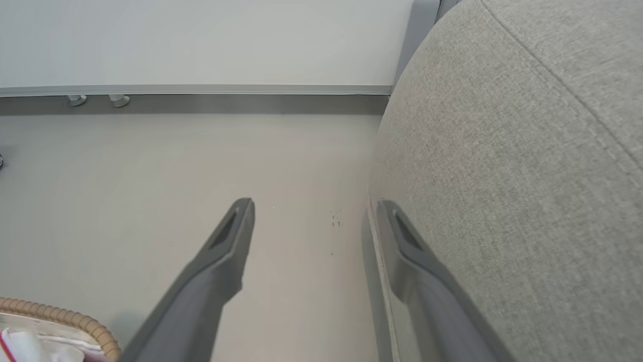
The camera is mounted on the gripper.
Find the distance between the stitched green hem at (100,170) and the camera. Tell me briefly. I can't spot any stitched green hem.
